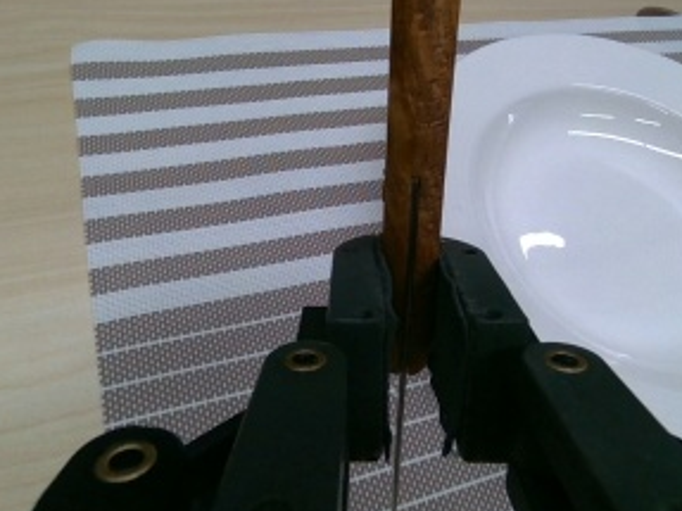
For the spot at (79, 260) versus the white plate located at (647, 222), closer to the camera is the spot at (79, 260).
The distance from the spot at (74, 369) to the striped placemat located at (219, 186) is 9.1 centimeters.
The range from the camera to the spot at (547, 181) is 24.0 centimeters.
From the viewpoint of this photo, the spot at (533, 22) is 31.8 centimeters away.
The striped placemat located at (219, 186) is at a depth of 22.6 centimeters.
